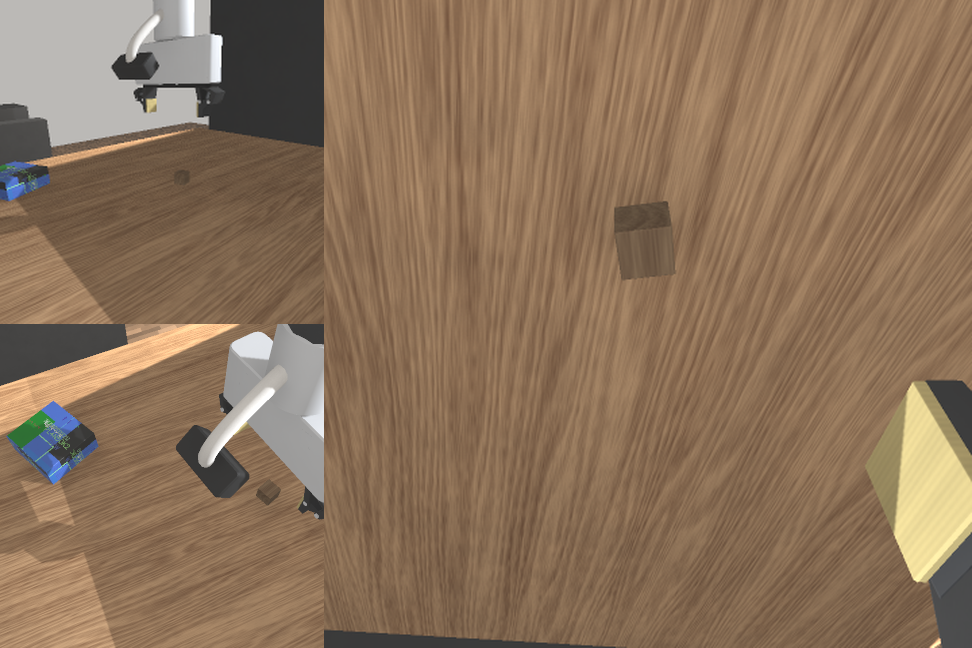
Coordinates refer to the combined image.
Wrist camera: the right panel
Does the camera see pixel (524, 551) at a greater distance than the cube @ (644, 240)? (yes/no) Yes.
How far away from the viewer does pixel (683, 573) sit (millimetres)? 417mm.
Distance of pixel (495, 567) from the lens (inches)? 15.8in.
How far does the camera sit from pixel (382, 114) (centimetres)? 18.8cm.
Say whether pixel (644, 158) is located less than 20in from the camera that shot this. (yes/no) Yes.
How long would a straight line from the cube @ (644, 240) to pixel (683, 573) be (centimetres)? 31.2cm.
